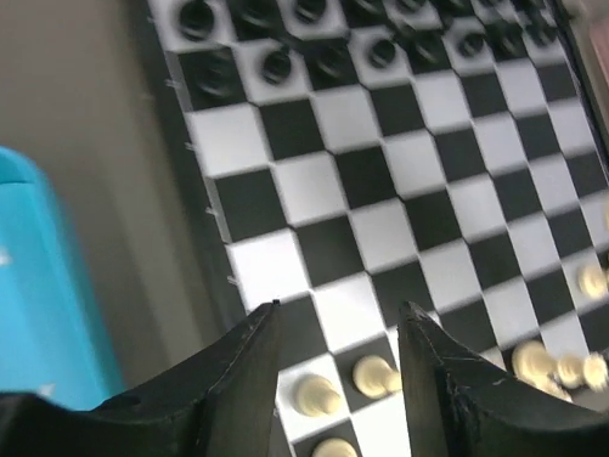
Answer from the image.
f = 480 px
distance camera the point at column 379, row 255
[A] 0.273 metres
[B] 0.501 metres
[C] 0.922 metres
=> [A] 0.273 metres
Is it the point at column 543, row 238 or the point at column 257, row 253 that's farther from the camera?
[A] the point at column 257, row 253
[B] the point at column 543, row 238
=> [B] the point at column 543, row 238
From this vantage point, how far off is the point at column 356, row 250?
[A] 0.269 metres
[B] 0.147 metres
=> [A] 0.269 metres
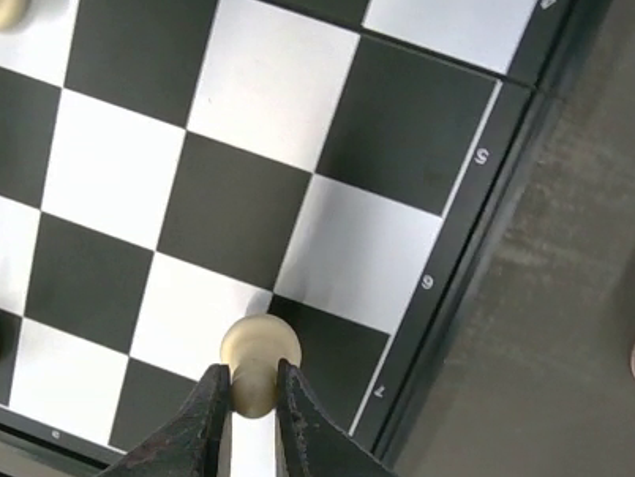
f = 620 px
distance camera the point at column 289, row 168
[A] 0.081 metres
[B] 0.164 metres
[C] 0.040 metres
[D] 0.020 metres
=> [B] 0.164 metres
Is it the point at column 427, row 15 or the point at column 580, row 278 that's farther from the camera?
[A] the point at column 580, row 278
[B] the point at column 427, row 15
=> [A] the point at column 580, row 278
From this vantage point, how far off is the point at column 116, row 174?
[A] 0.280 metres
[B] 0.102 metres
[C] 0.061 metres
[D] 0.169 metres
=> [D] 0.169 metres
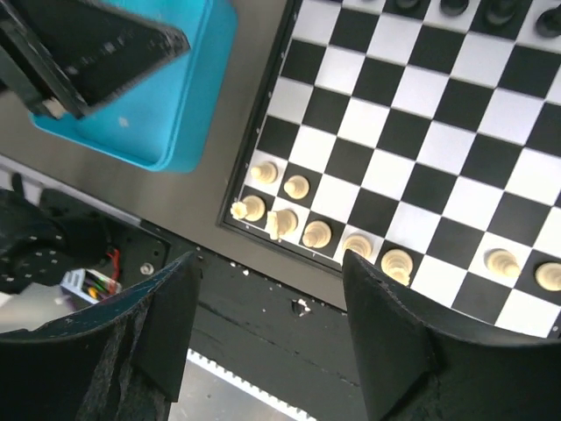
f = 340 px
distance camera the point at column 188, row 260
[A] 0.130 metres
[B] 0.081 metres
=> [A] 0.130 metres
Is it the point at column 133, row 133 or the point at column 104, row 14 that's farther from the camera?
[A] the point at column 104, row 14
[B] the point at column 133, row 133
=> [B] the point at column 133, row 133
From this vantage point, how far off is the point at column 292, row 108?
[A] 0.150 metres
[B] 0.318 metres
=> [B] 0.318 metres
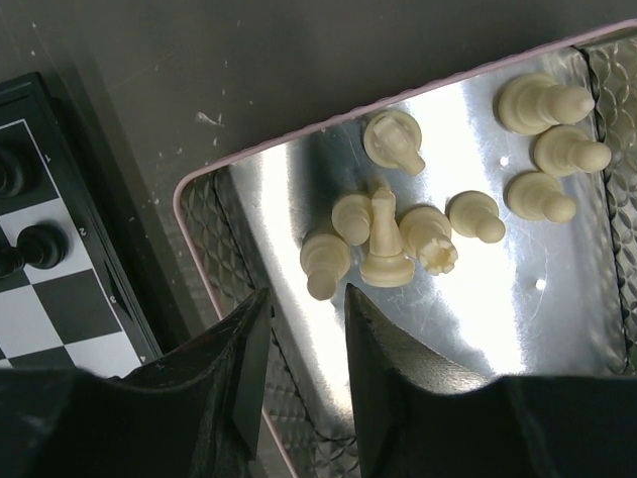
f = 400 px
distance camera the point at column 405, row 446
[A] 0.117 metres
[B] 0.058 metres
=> [B] 0.058 metres
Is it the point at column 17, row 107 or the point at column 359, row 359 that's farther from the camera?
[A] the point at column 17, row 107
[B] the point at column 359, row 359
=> [A] the point at column 17, row 107
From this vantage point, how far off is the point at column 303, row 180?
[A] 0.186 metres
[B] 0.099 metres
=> [A] 0.186 metres
